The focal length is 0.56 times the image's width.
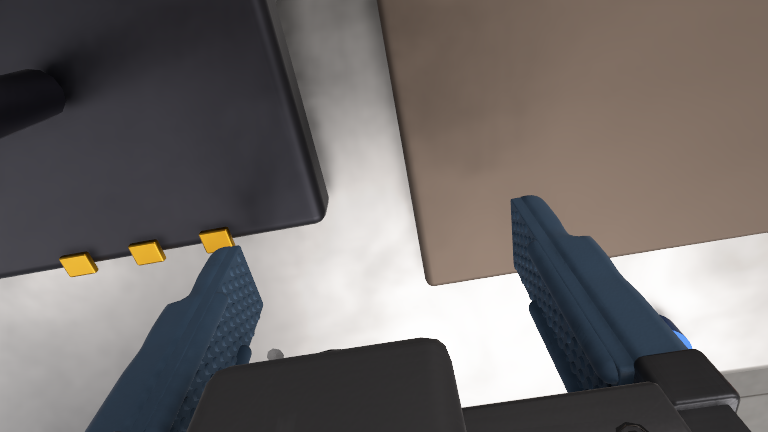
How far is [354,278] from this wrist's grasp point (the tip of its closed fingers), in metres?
0.061

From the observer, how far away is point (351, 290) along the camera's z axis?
219mm

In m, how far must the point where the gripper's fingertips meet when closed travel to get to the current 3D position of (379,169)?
0.046

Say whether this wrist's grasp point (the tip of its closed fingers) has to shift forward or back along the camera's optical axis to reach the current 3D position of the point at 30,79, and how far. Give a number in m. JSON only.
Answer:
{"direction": "back", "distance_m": 0.023}

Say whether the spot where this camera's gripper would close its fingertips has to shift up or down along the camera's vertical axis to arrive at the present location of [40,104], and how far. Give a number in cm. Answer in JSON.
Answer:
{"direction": "up", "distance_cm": 4.8}

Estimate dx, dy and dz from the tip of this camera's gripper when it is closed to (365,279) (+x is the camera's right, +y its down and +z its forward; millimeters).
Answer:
(-8, 18, 58)

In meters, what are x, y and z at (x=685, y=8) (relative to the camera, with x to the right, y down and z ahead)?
(0.105, -0.072, 0.152)

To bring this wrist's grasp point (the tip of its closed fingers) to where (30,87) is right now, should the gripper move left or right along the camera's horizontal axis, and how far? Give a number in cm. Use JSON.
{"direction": "left", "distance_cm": 10.6}

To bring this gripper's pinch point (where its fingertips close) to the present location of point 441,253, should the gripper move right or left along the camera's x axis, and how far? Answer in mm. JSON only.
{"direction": "right", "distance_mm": 28}

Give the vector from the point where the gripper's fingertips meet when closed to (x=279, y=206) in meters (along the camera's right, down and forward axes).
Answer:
(-0.040, -0.018, 0.014)

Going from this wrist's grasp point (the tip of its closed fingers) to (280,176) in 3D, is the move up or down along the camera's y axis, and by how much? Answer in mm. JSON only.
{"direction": "up", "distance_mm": 29}

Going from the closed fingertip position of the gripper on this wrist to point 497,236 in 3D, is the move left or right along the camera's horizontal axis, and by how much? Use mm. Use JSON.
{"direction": "right", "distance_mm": 52}

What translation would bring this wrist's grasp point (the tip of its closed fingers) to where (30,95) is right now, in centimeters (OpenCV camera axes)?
(-10.5, -5.0, -2.7)

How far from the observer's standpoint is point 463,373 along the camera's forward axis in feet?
0.813

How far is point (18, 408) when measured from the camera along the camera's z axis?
0.835ft

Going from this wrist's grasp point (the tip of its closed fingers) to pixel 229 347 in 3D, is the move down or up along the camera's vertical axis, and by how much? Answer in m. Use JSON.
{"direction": "down", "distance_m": 0.026}

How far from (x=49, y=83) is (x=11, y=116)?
0.021 m

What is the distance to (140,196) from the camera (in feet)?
0.552
